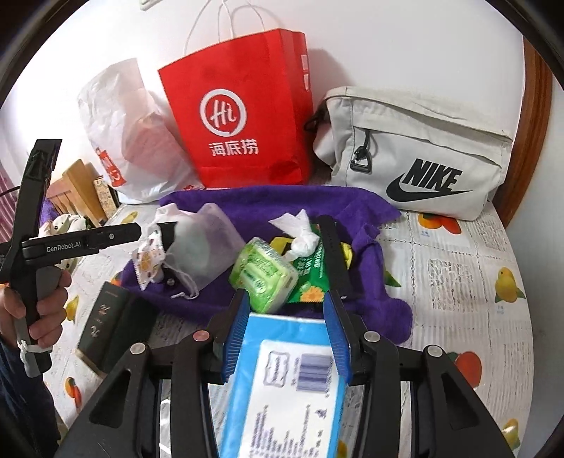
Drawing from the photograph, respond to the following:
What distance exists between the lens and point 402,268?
25.4 cm

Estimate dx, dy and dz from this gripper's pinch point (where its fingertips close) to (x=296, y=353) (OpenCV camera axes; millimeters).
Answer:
(7, 52, 22)

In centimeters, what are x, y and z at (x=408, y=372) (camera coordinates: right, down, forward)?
(4.7, 5.1, 6.2)

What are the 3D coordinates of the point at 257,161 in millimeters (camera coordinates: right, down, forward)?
(-49, -131, 345)

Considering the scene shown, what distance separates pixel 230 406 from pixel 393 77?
50.8 cm

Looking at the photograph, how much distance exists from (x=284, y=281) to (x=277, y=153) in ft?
0.711

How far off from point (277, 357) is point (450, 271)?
0.253 metres

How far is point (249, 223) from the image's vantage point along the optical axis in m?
0.334

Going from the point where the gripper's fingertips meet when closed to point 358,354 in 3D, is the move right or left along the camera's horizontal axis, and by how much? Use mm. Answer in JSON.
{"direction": "right", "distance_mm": 26}

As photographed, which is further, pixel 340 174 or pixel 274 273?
pixel 340 174

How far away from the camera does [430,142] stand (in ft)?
0.760

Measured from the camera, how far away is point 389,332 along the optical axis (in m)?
0.187

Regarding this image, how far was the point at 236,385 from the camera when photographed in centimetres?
14.0

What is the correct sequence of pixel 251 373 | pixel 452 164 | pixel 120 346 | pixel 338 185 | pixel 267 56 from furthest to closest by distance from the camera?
pixel 338 185, pixel 452 164, pixel 267 56, pixel 120 346, pixel 251 373

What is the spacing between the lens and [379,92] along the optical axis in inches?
9.01

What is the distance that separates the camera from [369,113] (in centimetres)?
24.7

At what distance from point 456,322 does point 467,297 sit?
4.4 cm

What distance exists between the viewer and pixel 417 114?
223 mm

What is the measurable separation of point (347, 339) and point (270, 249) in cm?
15.9

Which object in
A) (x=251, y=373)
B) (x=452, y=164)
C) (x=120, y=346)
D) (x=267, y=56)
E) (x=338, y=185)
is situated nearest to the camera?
(x=251, y=373)

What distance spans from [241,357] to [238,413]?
5.0cm

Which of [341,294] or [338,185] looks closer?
[341,294]

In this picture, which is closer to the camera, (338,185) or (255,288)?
(255,288)

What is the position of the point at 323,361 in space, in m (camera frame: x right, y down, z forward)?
(0.028, 0.093, 0.145)

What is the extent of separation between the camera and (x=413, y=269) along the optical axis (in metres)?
0.250

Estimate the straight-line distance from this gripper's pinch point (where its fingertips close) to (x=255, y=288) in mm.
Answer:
87

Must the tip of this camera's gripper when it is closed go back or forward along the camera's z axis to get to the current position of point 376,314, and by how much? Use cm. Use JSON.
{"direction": "forward", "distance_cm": 5.4}
